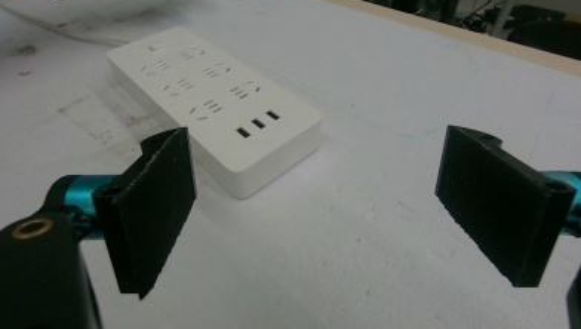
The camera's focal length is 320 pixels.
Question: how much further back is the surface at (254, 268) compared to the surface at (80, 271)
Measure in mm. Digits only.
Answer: 138

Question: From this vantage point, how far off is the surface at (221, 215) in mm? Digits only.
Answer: 218

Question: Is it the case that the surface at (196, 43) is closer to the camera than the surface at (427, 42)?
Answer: yes

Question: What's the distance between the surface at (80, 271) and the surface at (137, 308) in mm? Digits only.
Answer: 146

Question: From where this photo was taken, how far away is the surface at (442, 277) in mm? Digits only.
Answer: 189

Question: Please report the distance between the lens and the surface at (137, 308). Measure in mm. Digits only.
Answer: 178

